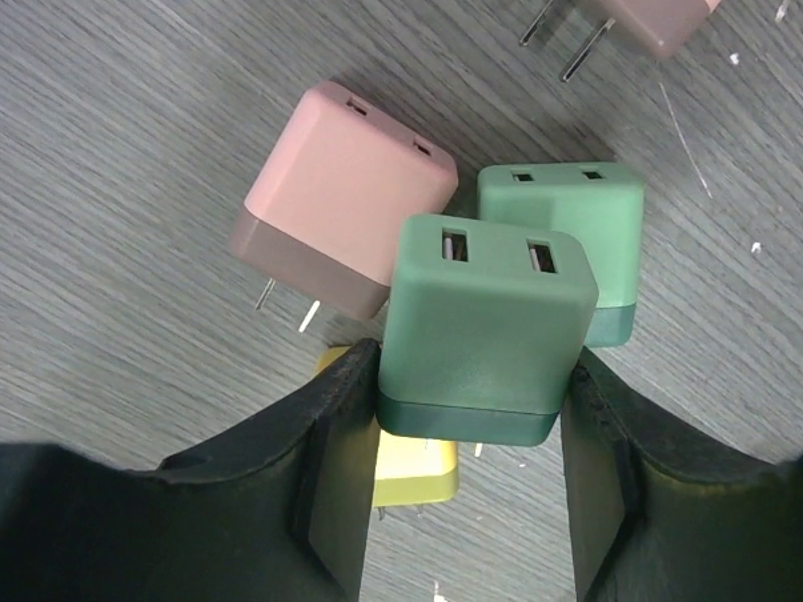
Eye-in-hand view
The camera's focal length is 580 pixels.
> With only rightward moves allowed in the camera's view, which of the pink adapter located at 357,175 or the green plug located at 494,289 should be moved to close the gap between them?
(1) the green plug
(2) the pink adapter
2
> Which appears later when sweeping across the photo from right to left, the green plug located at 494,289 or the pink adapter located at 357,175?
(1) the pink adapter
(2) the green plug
1
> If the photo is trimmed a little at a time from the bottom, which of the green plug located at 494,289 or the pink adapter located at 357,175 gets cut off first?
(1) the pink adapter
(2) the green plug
2
